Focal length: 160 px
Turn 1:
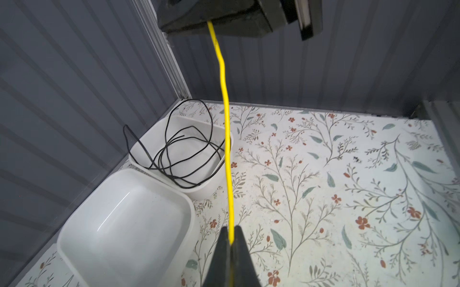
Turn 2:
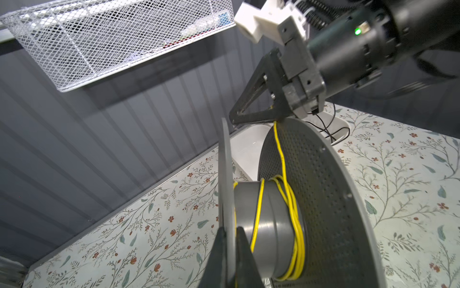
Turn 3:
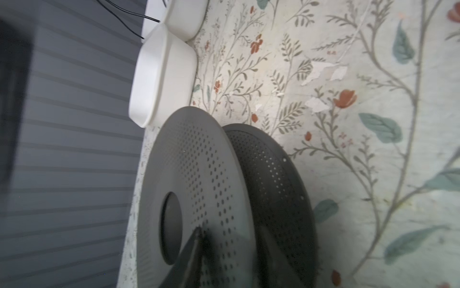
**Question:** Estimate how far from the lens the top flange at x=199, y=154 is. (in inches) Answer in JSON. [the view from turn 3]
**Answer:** {"result_in": 4.5}

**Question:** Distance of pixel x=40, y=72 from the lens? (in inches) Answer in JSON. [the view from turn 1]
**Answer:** {"result_in": 13.0}

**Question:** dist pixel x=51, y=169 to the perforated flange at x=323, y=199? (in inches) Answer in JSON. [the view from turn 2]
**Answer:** {"result_in": 24.3}

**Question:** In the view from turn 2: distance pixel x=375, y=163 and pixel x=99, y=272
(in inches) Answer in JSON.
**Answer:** {"result_in": 29.6}

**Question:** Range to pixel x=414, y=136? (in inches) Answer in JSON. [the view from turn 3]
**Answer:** {"result_in": 3.3}

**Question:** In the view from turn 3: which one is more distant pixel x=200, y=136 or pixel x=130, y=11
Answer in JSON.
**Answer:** {"result": "pixel x=130, y=11"}

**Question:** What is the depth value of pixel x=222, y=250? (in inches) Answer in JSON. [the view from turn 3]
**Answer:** {"result_in": 3.3}

